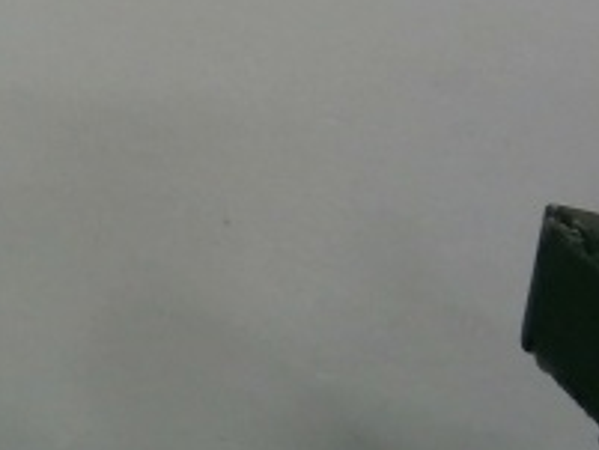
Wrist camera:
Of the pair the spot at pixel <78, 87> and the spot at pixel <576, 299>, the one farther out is the spot at pixel <78, 87>.
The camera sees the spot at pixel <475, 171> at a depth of 0.18 m.
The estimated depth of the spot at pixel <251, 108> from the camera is 0.18 m.
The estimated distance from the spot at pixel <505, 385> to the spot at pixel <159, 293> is 0.08 m.
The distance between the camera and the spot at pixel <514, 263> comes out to 0.17 m.
